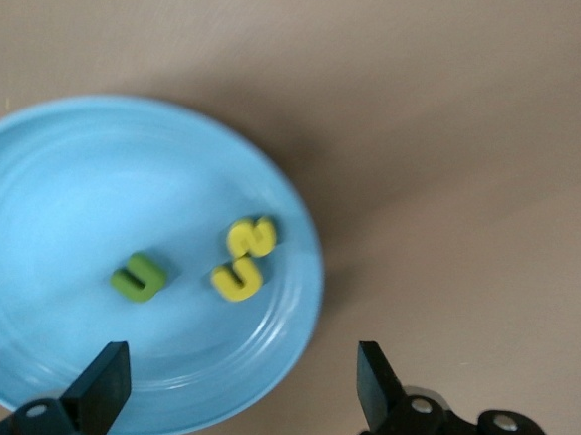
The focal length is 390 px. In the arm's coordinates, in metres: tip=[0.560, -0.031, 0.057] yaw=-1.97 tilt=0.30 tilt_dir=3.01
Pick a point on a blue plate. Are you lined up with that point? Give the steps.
Blue plate: at (77, 184)
Going straight down, the gripper lands at: (242, 281)
Offset right in the image ≈ -0.081 m
Offset up in the image ≈ 0.057 m
Image right, in the arm's axes = (cos(yaw), sin(yaw)) = (cos(-1.97), sin(-1.97)) = (-0.389, -0.921)
Image up, in the arm's axes = (-sin(yaw), cos(yaw)) = (0.921, -0.389)
Move = offset right × image right + offset up × image up = -0.081 × (-0.389, -0.921) + 0.057 × (0.921, -0.389) = (0.084, 0.052) m
New position = tip + move = (0.560, -0.031) + (0.084, 0.052) = (0.644, 0.021) m
Distance to move = √(0.084² + 0.052²) = 0.099 m
Lined up (within 0.02 m)? 0.099 ≥ 0.02, so no
